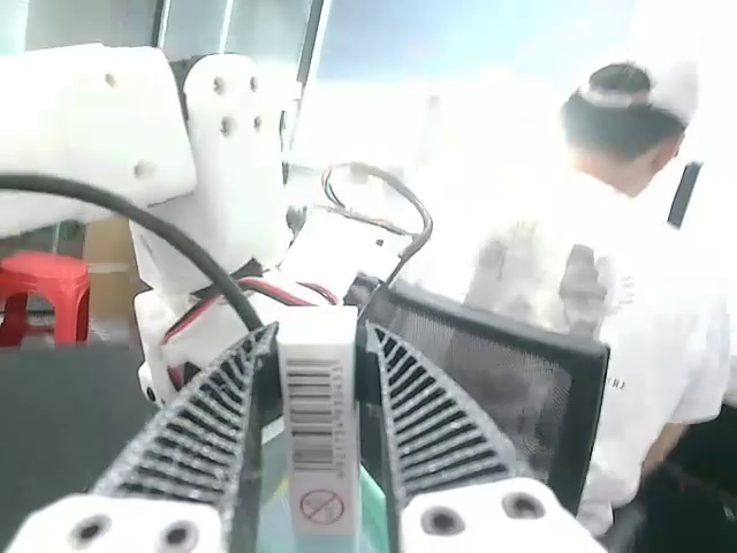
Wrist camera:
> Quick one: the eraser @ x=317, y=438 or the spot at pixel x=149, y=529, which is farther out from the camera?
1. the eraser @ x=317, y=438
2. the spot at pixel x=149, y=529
1. the eraser @ x=317, y=438
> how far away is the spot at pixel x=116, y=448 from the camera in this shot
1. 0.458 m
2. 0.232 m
1. 0.458 m
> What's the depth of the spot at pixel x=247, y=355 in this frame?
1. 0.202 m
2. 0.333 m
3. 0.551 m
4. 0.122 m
4. 0.122 m
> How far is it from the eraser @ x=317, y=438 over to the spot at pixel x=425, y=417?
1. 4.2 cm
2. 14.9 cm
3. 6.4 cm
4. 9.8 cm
1. 4.2 cm
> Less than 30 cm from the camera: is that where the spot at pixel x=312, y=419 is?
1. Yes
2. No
1. Yes
